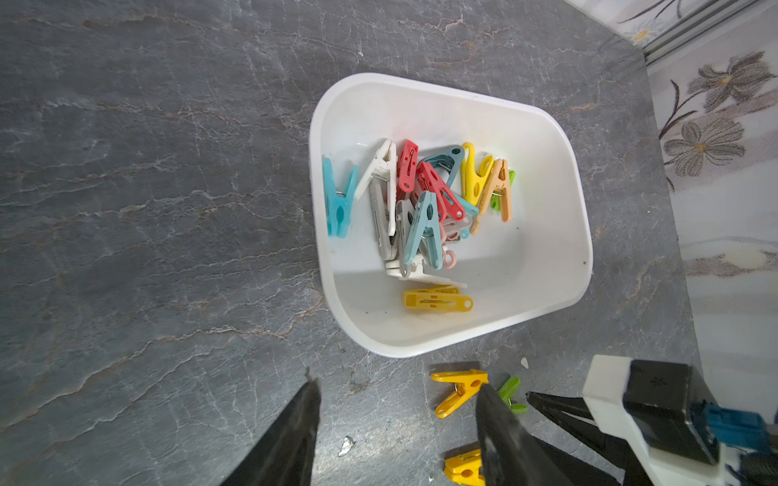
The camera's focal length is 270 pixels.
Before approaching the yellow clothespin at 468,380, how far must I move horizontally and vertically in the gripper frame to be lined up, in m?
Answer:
right: 0.063 m and down: 0.117 m
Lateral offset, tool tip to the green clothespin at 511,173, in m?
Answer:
right: 0.126 m
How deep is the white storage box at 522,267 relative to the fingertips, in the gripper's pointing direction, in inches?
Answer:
7.1 in
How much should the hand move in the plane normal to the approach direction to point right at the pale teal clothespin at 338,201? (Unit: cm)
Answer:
left: 4.1 cm and up: 2.2 cm
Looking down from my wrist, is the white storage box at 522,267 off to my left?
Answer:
no
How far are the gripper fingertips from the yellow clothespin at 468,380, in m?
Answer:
0.163 m
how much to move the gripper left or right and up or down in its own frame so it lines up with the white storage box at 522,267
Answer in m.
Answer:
right: 0.134 m and down: 0.064 m
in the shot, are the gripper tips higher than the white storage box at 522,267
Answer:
no
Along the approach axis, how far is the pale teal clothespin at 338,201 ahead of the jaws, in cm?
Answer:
12.9 cm
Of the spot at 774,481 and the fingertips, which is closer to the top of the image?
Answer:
the fingertips
